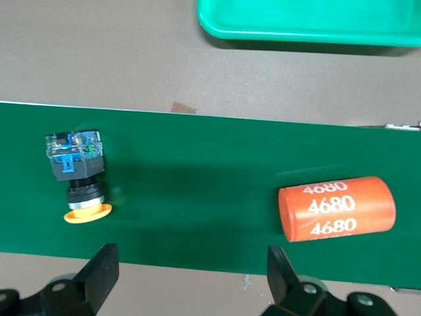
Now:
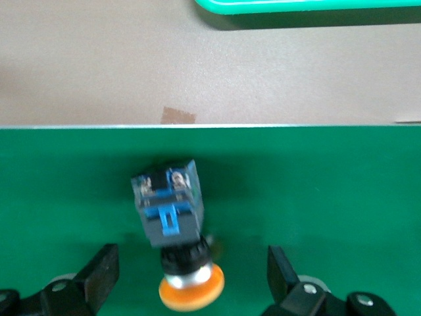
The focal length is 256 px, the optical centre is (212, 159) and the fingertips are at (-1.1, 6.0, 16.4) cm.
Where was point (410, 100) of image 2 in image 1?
[356, 111]
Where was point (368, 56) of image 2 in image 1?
[327, 76]
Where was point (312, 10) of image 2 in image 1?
[284, 40]
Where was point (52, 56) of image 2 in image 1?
[92, 57]
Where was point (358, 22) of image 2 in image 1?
[321, 50]
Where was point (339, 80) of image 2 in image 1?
[305, 92]
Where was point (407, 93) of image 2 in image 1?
[354, 105]
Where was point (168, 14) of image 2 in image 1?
[181, 33]
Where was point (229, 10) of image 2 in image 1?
[226, 36]
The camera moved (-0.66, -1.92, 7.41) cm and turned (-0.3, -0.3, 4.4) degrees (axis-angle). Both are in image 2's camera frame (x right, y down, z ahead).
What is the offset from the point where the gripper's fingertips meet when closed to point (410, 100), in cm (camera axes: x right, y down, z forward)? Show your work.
In image 1: (356, 111)
Lens distortion: small
With the camera's turn undone = (356, 111) rotated by (0.3, 0.3, -4.4) degrees = (354, 98)
Disparity in x = 354 − 410 = -56 px
Pixels from centre = 354 − 212 = 142 px
Depth = (focal length × move right − pixels from centre × move ahead) / disparity = (256 × (-0.66) − 142 × 7.41) / (-56) = (-168.96 − 1052.22) / (-56) = -1221.18 / (-56) = 21.8 cm
Right of the camera ≈ 17.2 cm
Down from the camera ≈ -5.1 cm
From the fingertips = (right, down, depth) − fingertips = (17.2, -5.1, 21.8) − (-1.1, 6.0, 16.4) = (18.3, -11.1, 5.4) cm
Between the fingers? no
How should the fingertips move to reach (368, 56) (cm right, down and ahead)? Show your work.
In image 1: (327, 76)
Lens distortion: small
With the camera's turn undone = (327, 76) rotated by (0.3, 0.3, -4.4) degrees = (322, 66)
Disparity in x = 322 − 368 = -46 px
Pixels from centre = 322 − 212 = 110 px
Depth = (focal length × move right − pixels from centre × move ahead) / disparity = (256 × (-0.66) − 110 × 7.41) / (-46) = (-168.96 − 815.1) / (-46) = -984.06 / (-46) = 21.4 cm
Right of the camera ≈ 13.3 cm
Down from the camera ≈ -8.7 cm
From the fingertips = (right, down, depth) − fingertips = (13.3, -8.7, 21.4) − (-1.1, 6.0, 16.4) = (14.4, -14.7, 5.0) cm
Between the fingers? no
